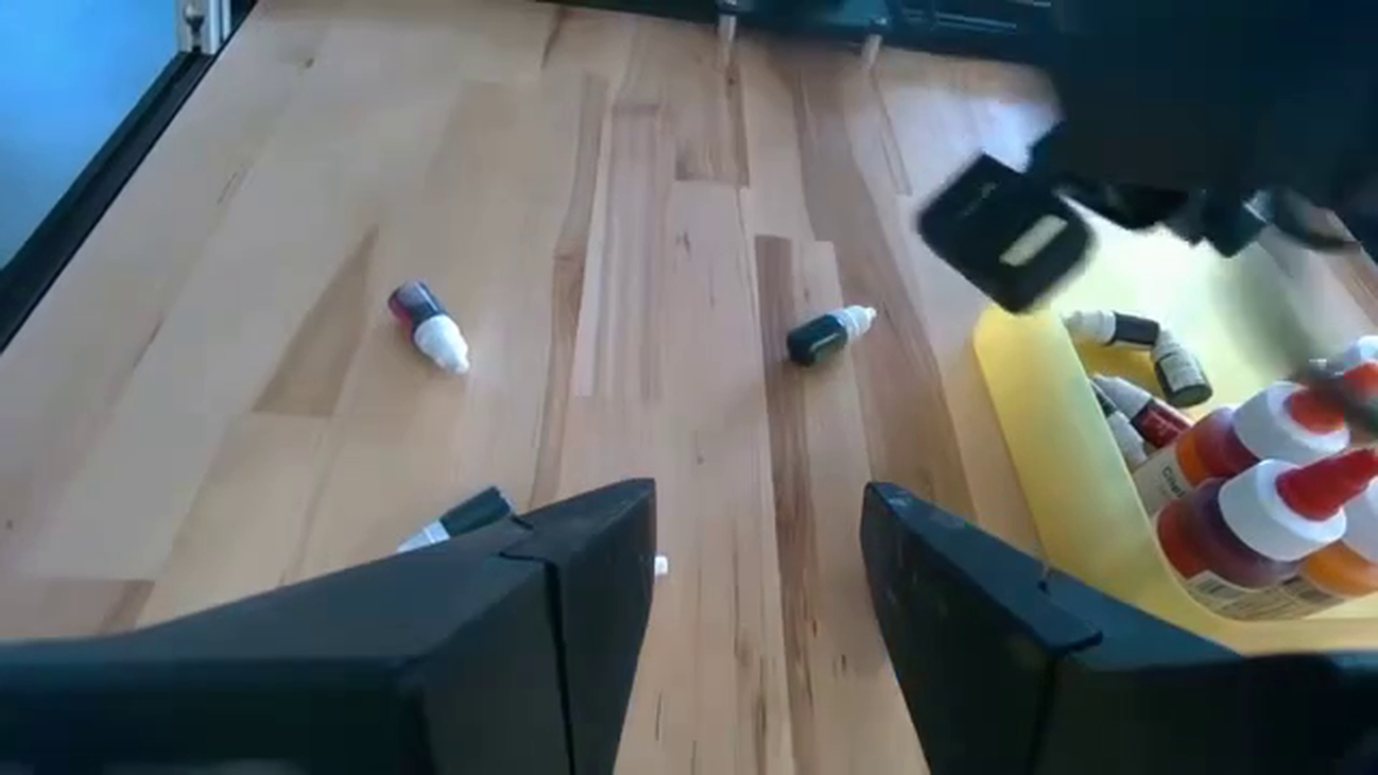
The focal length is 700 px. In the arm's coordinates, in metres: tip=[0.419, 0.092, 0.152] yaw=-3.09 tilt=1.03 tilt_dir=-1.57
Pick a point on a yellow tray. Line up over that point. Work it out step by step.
Yellow tray: pixel (1165, 280)
Going straight down, the gripper lands at: (694, 737)
Offset right in the image ~ 0.274 m
Offset up in the image ~ 0.251 m
Image right, in the arm's axes = (cos(yaw), sin(yaw)) = (cos(-3.09), sin(-3.09)) = (-0.999, -0.052)
Image up, in the arm's axes = (-sin(yaw), cos(yaw)) = (0.052, -0.999)
Move = offset right * image right + offset up * image up = 0.274 * (-0.999, -0.052) + 0.251 * (0.052, -0.999) = (-0.261, -0.265) m
Goal = tip + move = (0.419, 0.092) + (-0.261, -0.265) = (0.158, -0.173) m
Distance to move = sqrt((-0.261)**2 + (-0.265)**2) = 0.372 m
Lined up to begin with (within 0.02 m)? 0.372 >= 0.02, so no
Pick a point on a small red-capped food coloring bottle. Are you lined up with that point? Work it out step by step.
Small red-capped food coloring bottle: pixel (438, 336)
Going straight down, the gripper lands at: (694, 737)
Offset right in the image ~ -0.114 m
Offset up in the image ~ 0.147 m
Image right, in the arm's axes = (cos(yaw), sin(yaw)) = (cos(-3.09), sin(-3.09)) = (-0.999, -0.052)
Image up, in the arm's axes = (-sin(yaw), cos(yaw)) = (0.052, -0.999)
Move = offset right * image right + offset up * image up = -0.114 * (-0.999, -0.052) + 0.147 * (0.052, -0.999) = (0.122, -0.141) m
Goal = tip + move = (0.419, 0.092) + (0.122, -0.141) = (0.541, -0.049) m
Distance to move = sqrt(0.122**2 + (-0.141)**2) = 0.186 m
Lined up (within 0.02 m)? 0.186 >= 0.02, so no
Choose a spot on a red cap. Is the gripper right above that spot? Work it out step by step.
Red cap: pixel (1327, 483)
Going straight down, the gripper lands at: (694, 737)
Offset right in the image ~ 0.173 m
Offset up in the image ~ 0.049 m
Image right, in the arm's axes = (cos(yaw), sin(yaw)) = (cos(-3.09), sin(-3.09)) = (-0.999, -0.052)
Image up, in the arm's axes = (-sin(yaw), cos(yaw)) = (0.052, -0.999)
Move = offset right * image right + offset up * image up = 0.173 * (-0.999, -0.052) + 0.049 * (0.052, -0.999) = (-0.170, -0.058) m
Goal = tip + move = (0.419, 0.092) + (-0.170, -0.058) = (0.249, 0.034) m
Distance to move = sqrt((-0.170)**2 + (-0.058)**2) = 0.180 m
Lined up (within 0.02 m)? 0.180 >= 0.02, so no
